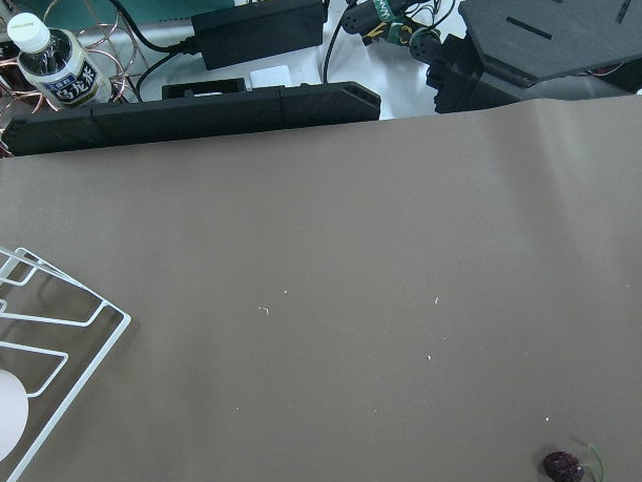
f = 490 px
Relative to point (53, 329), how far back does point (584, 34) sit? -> Approx. 81 mm.
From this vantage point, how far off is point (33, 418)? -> Approx. 435 mm.
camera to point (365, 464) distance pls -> Approx. 428 mm.
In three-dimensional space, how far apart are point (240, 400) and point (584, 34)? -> Approx. 534 mm.
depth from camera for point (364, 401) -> Approx. 444 mm.
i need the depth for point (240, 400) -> Approx. 443 mm.
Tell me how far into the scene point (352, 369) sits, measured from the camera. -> Approx. 453 mm.
